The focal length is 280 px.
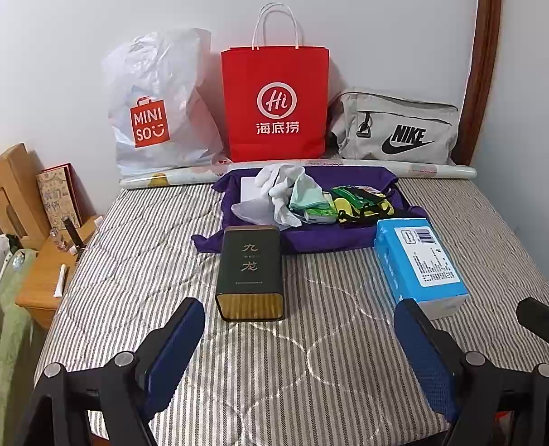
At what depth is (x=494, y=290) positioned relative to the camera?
0.349 m

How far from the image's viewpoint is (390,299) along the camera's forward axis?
36.0cm

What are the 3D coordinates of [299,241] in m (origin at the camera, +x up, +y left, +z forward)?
(-0.028, -0.037, 0.418)

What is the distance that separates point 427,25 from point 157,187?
825mm

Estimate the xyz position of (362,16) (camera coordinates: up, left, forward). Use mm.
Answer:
(524, -206, 533)

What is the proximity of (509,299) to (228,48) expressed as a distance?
794 mm

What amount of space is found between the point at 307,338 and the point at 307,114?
1.547ft

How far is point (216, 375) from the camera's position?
11.36 inches

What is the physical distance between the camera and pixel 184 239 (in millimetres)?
471

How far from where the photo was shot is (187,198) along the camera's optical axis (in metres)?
0.563

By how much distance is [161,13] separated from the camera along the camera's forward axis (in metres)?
0.494

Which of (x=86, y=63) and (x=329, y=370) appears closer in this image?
(x=329, y=370)

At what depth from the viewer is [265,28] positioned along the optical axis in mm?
554

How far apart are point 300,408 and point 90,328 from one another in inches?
12.32

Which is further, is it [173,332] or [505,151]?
[505,151]

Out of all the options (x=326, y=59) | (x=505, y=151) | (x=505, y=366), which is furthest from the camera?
(x=505, y=151)

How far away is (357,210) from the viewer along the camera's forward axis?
1.506 feet
